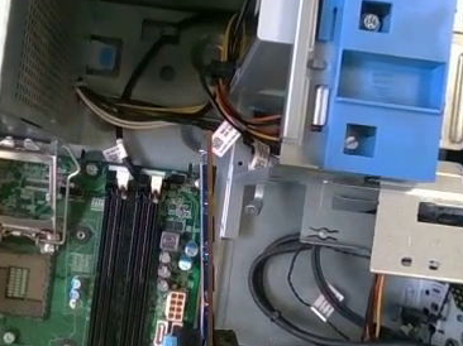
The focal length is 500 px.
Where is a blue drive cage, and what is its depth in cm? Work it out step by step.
Position in the image: (387, 24)
Endpoints: (326, 51), (447, 66)
Size in pixels = sqrt((447 - 326)**2 + (66 - 51)**2) = 122 px
Real size ~ 4.1 cm
Distance from the camera = focal length * real size / size in pixels = 500 * 4.1 / 122 = 16.8 cm
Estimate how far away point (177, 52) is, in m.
0.335
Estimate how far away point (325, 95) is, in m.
0.176
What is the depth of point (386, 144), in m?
0.171
